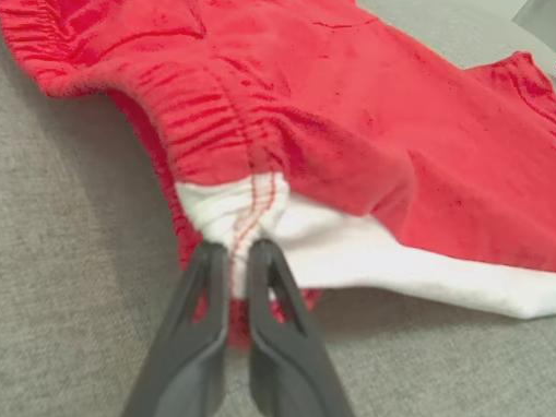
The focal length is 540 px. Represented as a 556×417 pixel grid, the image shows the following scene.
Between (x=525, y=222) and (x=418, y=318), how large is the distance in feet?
0.251

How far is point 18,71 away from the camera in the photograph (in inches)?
6.64

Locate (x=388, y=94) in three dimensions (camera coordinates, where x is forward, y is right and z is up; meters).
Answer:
(0.251, 0.051, 0.053)

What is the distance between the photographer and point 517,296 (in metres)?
0.208

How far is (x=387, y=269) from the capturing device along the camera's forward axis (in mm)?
166

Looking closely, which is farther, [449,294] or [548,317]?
[548,317]

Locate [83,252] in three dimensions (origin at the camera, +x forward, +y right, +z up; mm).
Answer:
(134, -50, -11)

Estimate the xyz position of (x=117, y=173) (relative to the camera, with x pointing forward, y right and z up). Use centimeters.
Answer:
(15.7, -4.8, 1.1)

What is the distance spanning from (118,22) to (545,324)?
7.67 inches

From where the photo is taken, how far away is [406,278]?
172mm

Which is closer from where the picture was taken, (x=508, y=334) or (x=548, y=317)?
(x=508, y=334)

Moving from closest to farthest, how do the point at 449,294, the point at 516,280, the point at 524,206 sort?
the point at 449,294 → the point at 516,280 → the point at 524,206

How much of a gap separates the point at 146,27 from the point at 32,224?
7.6cm

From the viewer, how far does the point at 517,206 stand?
9.71 inches

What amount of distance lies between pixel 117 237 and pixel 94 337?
3.1cm

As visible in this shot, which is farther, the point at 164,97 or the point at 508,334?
the point at 508,334

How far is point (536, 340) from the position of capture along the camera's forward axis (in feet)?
0.678

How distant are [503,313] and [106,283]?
0.488 ft

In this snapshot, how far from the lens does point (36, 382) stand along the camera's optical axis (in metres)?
0.109

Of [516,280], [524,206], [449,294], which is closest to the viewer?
[449,294]

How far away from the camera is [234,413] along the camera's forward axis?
0.126 meters

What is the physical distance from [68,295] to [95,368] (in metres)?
0.020

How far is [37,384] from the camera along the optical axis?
0.356 ft
